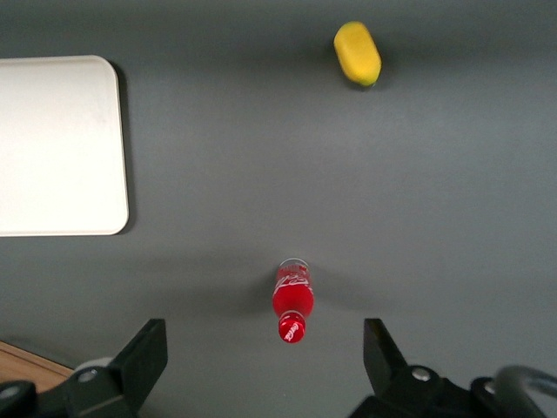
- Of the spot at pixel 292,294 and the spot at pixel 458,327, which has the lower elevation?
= spot at pixel 458,327
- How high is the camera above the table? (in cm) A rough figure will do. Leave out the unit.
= 51
